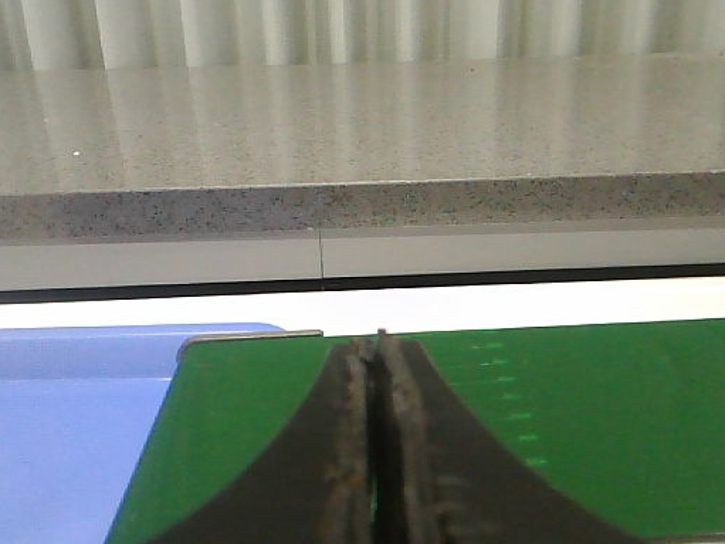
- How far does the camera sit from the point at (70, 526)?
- roughly 14.1 inches
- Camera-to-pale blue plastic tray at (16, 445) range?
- roughly 16.3 inches
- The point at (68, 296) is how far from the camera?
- roughly 23.0 inches
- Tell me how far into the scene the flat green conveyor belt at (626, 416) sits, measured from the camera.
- roughly 12.4 inches
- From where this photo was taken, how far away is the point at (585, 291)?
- roughly 21.5 inches
